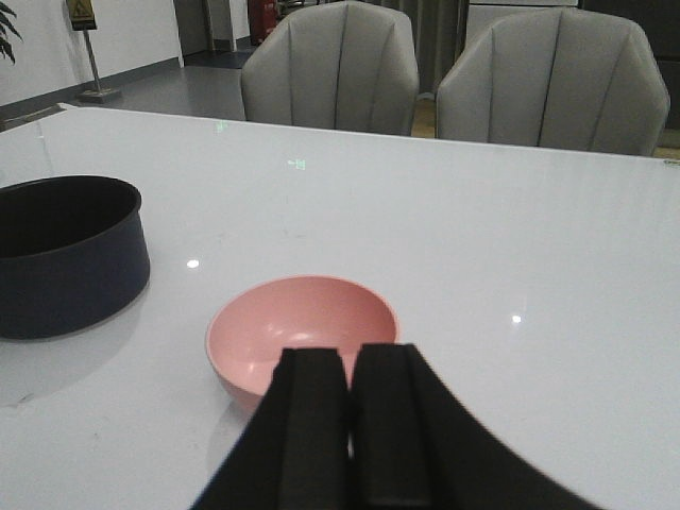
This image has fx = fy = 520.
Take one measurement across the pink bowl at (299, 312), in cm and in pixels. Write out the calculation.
Real span ≈ 13.3 cm
Edge pixels: (210, 361), (388, 306)
Span in the image = √((388 - 210)² + (361 - 306)²) = 186 px
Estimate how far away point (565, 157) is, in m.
0.81
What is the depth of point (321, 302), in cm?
42.8
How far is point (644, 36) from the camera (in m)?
1.14
